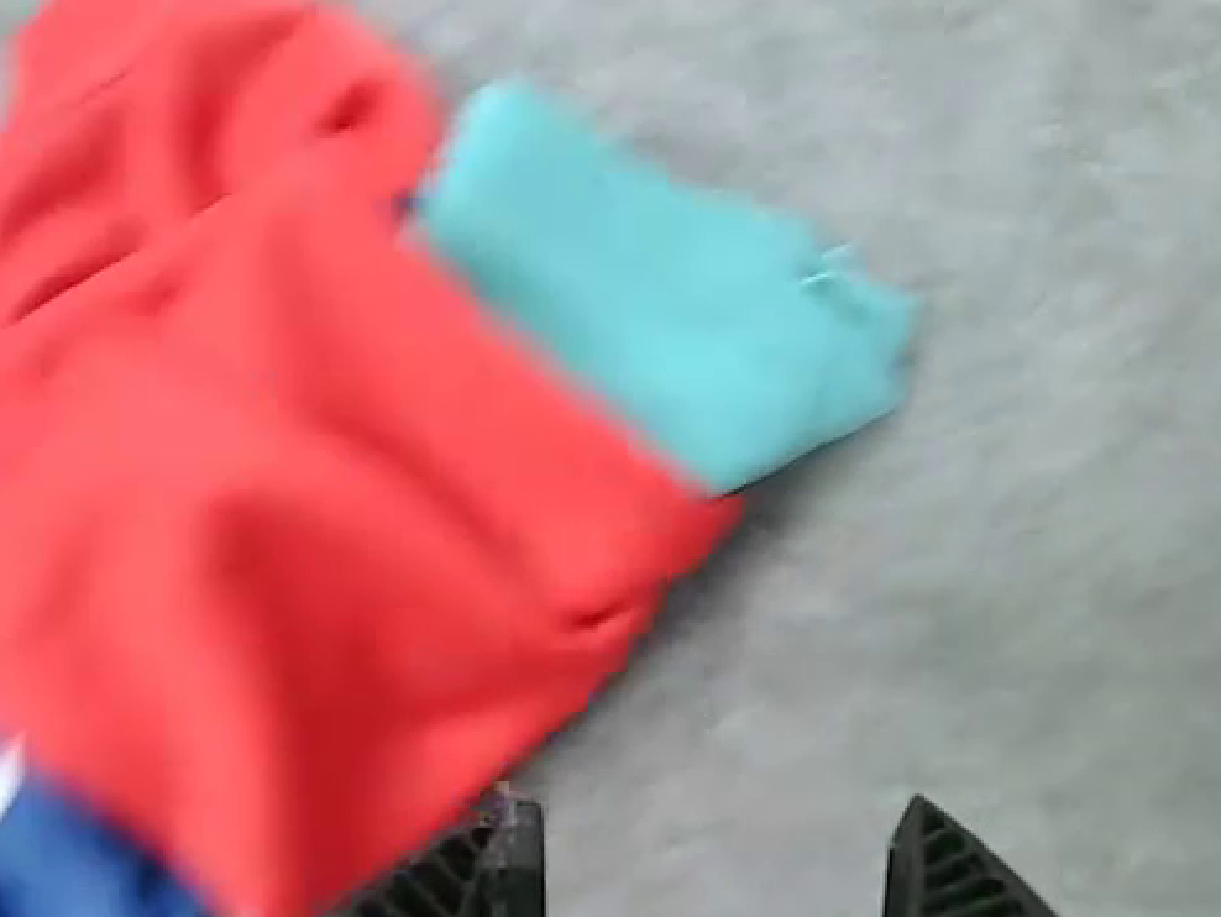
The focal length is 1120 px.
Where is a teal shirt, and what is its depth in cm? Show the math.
Position in the image: (678, 307)
Opposite edges: (574, 383), (728, 196)
Apparent size = √((728 − 574)² + (383 − 196)²) = 242 px
True size ≈ 5.3 cm
Depth = focal length × true size / apparent size = 1120 × 5.3 / 242 = 24.5 cm
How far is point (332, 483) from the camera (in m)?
0.216
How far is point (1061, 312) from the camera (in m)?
0.255
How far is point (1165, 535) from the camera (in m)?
0.258
